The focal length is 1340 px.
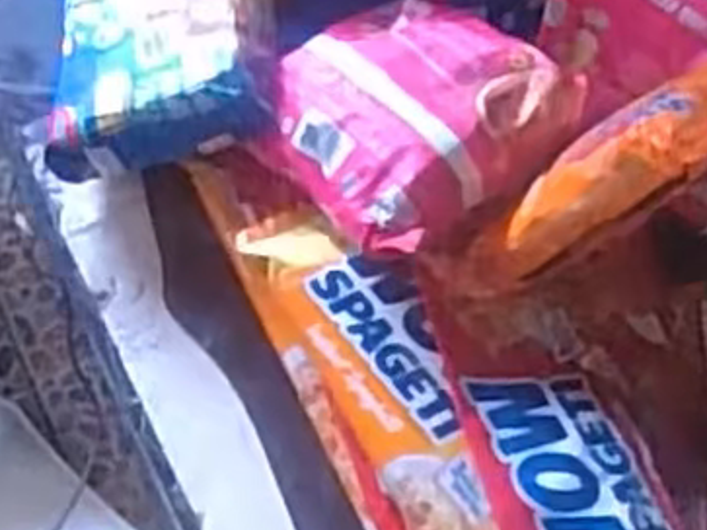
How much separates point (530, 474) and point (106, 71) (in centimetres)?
26.4

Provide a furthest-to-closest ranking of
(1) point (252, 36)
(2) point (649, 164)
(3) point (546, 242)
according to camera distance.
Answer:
1. (1) point (252, 36)
2. (3) point (546, 242)
3. (2) point (649, 164)

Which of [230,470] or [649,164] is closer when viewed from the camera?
[649,164]

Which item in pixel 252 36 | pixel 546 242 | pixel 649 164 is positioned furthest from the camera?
pixel 252 36

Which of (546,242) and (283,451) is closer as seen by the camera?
(546,242)

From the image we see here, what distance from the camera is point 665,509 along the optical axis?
544 mm

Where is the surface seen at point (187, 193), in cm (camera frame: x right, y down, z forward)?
(-7.8, -3.3, 62.5)

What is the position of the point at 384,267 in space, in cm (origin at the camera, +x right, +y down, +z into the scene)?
(1.3, 0.1, 57.2)

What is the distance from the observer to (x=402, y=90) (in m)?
0.574

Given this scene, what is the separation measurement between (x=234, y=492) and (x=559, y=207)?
0.643 ft

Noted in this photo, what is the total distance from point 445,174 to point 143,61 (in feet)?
0.520

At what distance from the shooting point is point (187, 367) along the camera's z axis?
2.029ft

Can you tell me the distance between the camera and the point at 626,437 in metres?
0.559

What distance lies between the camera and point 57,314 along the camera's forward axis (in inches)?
62.88

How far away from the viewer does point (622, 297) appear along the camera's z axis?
0.609 metres

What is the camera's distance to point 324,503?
59.4 cm

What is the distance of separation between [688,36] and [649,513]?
19.9 cm

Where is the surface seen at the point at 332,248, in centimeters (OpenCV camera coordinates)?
(-0.9, -0.7, 58.5)

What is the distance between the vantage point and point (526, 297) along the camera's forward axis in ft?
1.916

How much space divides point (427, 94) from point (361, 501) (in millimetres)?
178

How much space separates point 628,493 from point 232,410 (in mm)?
180

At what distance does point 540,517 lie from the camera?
0.527 meters

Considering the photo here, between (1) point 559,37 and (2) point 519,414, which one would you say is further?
(1) point 559,37
